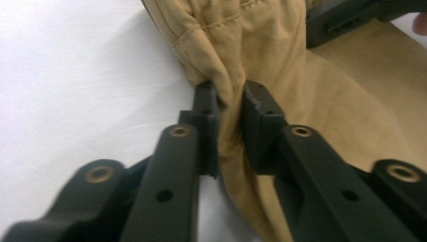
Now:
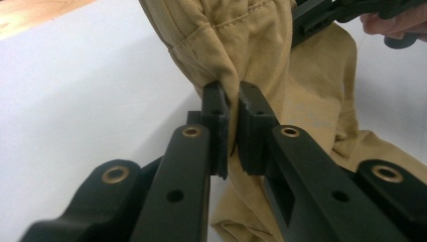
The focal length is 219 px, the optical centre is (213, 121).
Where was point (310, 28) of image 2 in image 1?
moved
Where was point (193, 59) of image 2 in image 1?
moved
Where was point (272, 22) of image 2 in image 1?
moved
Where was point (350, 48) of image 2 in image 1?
moved
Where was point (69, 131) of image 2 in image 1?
[88, 104]
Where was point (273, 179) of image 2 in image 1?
on the gripper
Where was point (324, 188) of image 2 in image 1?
on the gripper
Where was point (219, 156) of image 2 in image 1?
on the gripper
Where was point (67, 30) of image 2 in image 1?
out of view
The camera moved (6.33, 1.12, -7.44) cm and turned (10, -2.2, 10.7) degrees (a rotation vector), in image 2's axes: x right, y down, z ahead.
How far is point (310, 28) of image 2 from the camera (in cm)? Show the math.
Same point in image 1: it moved, so can't triangulate
Depth by eye ≈ 14.2 cm
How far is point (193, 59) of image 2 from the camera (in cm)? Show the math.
Same point in image 1: it moved, so can't triangulate
Depth by eye ≈ 9.4 cm
